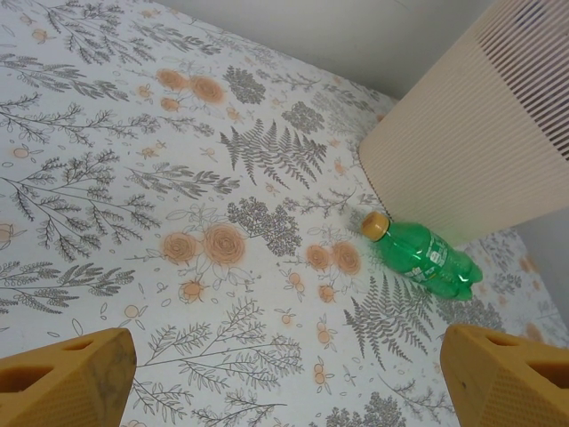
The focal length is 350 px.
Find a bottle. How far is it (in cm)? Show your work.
Position in the image: (407, 246)
Edges: (407, 277), (432, 232)
Size in pixels = sqrt((432 - 407)^2 + (277 - 232)^2) = 51 px
Real size ≈ 5.9 cm
Distance = focal length * real size / size in pixels = 350 * 5.9 / 51 = 40.5 cm
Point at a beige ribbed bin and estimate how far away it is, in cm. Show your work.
Position in the image: (465, 160)
Edges: (464, 34), (464, 241)
Size in pixels = 241 - 34 = 207 px
Real size ≈ 23.8 cm
Distance = focal length * real size / size in pixels = 350 * 23.8 / 207 = 40.2 cm
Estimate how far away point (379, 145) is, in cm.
46.8
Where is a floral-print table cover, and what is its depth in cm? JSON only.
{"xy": [187, 195], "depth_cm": 32.6}
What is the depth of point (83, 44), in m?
0.34
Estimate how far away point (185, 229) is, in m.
0.31
